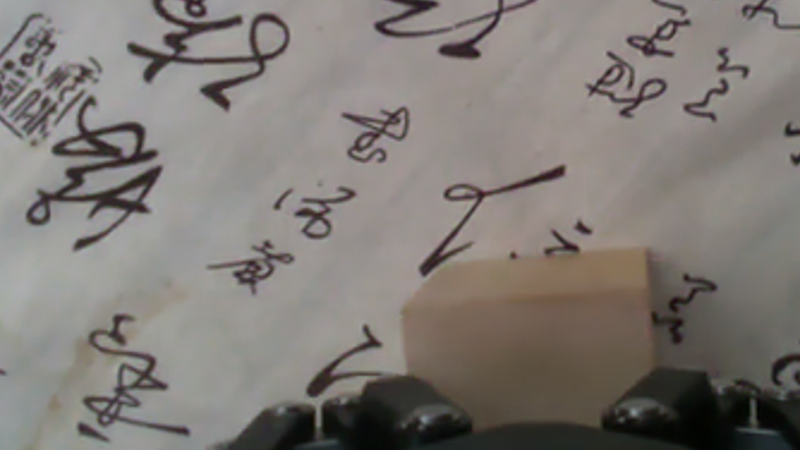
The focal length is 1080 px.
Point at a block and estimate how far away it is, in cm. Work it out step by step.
Pixel: (530, 338)
Endpoints: (406, 353), (652, 333)
Apparent size = √((652 − 406)² + (353 − 333)²) = 247 px
True size ≈ 5.1 cm
Depth = focal length × true size ÷ apparent size = 1080 × 5.1 ÷ 247 = 22.3 cm
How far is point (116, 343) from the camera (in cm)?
31.4
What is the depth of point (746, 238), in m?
0.300
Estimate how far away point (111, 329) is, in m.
0.314
